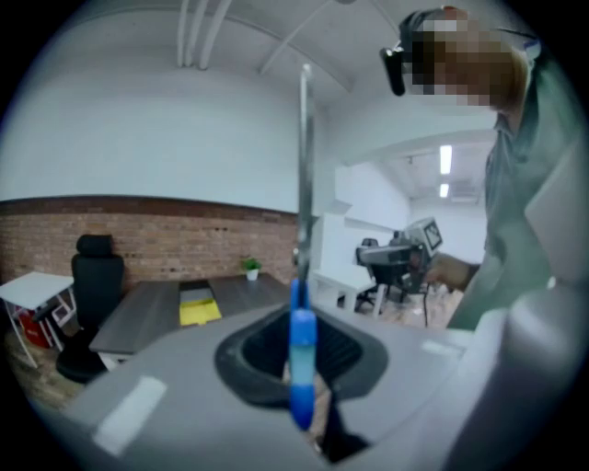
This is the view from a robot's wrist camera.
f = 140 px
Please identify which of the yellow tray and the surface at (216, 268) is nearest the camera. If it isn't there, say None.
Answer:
yellow tray
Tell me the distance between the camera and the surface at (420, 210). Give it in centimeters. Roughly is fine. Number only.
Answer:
446
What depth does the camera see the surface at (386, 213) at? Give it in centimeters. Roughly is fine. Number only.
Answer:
295
